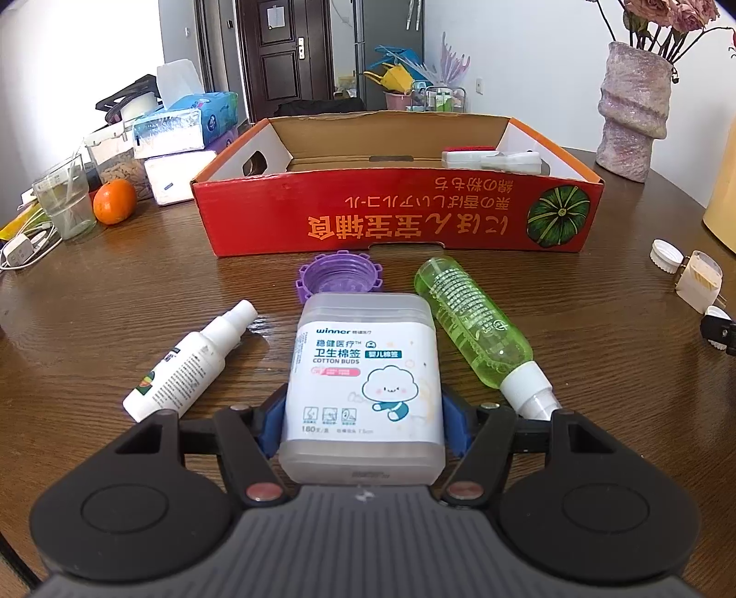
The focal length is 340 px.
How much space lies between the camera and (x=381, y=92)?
2450 mm

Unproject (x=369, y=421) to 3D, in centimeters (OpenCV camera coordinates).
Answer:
(0.1, 4.0, 11.4)

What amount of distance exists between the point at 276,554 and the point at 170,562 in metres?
0.018

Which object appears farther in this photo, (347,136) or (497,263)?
(347,136)

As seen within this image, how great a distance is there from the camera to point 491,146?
1.349 feet

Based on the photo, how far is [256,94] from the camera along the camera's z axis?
3734mm

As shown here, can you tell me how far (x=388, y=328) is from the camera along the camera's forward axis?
0.466 ft

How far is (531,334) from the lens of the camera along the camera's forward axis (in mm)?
201

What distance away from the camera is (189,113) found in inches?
11.99

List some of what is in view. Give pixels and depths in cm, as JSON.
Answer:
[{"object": "purple cap", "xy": [340, 278], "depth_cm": 22.7}, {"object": "green spray bottle", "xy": [479, 322], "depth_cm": 17.0}, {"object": "orange", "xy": [115, 201], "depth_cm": 33.1}, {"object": "white cotton-bud box", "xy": [363, 382], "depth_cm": 12.4}, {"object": "red cardboard box", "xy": [395, 215], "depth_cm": 24.6}, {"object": "white spray bottle", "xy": [189, 363], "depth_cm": 16.0}]

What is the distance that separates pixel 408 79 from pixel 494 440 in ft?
8.667

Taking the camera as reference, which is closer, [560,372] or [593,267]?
[560,372]

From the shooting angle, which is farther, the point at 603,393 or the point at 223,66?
the point at 223,66

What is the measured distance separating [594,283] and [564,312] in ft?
0.189

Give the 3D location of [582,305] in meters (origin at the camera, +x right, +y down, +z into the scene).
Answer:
(0.158, -0.001, 0.217)

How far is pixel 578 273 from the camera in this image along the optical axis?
245mm

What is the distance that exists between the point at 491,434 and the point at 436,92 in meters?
1.988

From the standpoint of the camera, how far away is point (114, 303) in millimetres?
238
